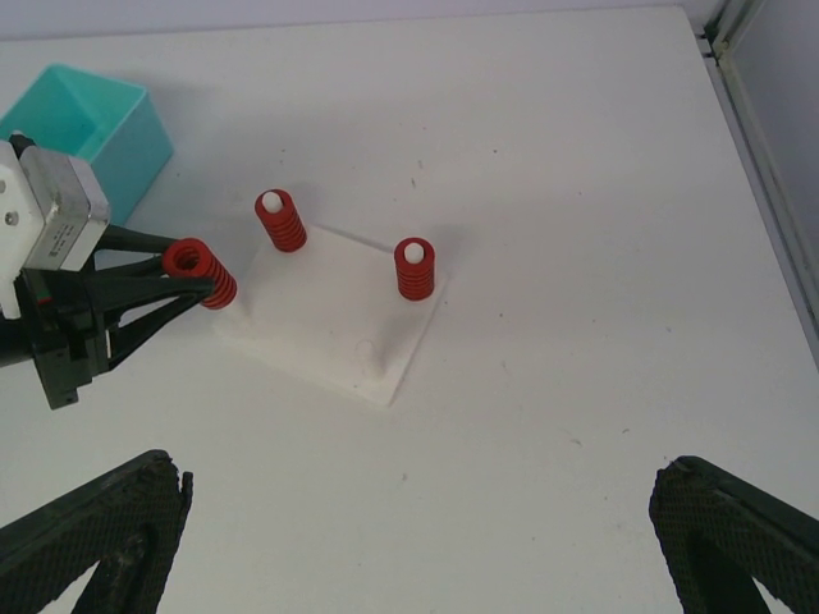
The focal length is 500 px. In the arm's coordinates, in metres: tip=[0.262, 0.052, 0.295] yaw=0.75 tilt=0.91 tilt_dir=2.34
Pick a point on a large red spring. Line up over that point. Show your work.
Large red spring: pixel (413, 252)
Where the gripper would land: (426, 532)
Error right in the image ≈ -0.005 m
Error up in the image ≈ 0.185 m
Image right, in the arm's axes = (cos(yaw), sin(yaw)) = (cos(0.75), sin(0.75)) = (0.732, 0.682)
Image up, in the arm's axes = (-sin(yaw), cos(yaw)) = (-0.682, 0.732)
Move = error right × image right + error up × image up = -0.005 × (0.732, 0.682) + 0.185 × (-0.682, 0.732) = (-0.130, 0.132) m
Target = tip + move = (0.262, 0.052) + (-0.130, 0.132) = (0.132, 0.184) m
Distance to move = √((-0.130)² + 0.132²) = 0.185 m
Already lined up (within 0.02 m)? 0.185 ≥ 0.02, so no
